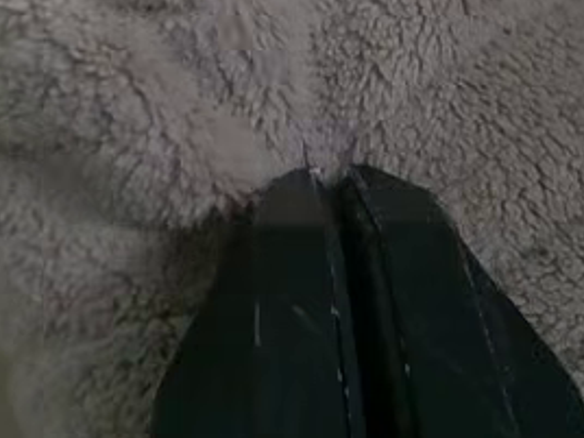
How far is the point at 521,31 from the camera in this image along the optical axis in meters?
0.108

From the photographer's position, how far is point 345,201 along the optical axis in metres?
0.081

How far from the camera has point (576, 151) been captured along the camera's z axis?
0.101 meters

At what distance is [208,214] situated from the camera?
0.085 meters

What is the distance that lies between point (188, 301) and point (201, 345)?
0.057 ft

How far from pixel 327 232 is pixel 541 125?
3.7cm

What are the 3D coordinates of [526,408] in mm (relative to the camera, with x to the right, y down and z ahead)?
(17, 14, 65)

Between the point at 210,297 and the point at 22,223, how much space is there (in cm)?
2.4

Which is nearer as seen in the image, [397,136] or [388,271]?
[388,271]

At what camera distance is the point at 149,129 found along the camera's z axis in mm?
85

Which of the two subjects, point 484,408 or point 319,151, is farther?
point 319,151

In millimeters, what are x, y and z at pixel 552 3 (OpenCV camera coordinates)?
(33, -28, 110)

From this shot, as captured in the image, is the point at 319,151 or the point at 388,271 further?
the point at 319,151

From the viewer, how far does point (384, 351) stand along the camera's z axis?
68 millimetres

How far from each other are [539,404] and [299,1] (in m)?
0.050

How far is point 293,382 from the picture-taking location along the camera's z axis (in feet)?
0.211

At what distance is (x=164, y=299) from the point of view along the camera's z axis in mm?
86

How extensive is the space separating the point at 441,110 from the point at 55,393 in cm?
5.3

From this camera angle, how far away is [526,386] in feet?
0.217

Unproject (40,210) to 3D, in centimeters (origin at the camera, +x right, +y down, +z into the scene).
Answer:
(-2.5, -0.1, 8.5)
